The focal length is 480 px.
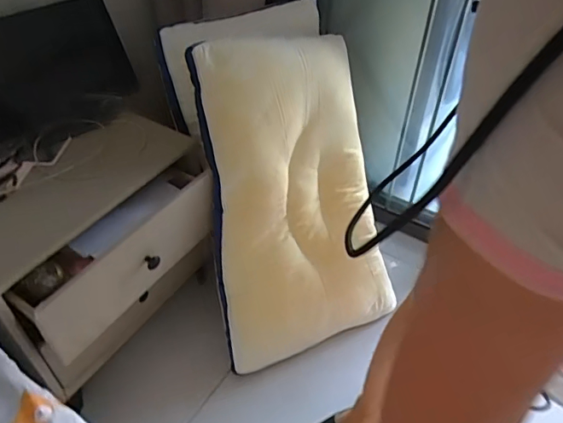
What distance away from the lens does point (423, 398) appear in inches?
10.67

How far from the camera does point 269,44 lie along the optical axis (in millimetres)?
926

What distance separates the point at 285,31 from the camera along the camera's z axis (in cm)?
101.4

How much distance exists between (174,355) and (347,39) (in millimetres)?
803

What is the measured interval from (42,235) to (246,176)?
14.42 inches

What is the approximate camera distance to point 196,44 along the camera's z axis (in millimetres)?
847

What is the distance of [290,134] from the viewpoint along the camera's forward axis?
96.4 centimetres

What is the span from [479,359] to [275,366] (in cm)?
81.0

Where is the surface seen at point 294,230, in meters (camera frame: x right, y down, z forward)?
(0.028, 0.040, 1.007)

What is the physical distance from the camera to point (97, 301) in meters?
0.760

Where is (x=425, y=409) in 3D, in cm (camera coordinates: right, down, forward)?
(8.0, 11.1, 26.8)

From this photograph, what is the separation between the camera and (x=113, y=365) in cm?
97.0

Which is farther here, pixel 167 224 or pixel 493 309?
pixel 167 224

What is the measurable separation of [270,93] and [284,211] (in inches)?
9.35

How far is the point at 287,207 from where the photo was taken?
0.997m

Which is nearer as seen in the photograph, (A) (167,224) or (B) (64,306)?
(B) (64,306)

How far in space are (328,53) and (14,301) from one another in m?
0.745

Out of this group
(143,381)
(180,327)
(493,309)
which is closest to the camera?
(493,309)

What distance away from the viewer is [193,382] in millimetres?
1008

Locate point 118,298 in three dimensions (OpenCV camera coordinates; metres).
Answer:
(-0.269, 0.145, 0.796)

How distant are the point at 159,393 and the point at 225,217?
0.390 m

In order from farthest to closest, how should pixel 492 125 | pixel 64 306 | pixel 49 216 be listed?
pixel 49 216 > pixel 64 306 > pixel 492 125
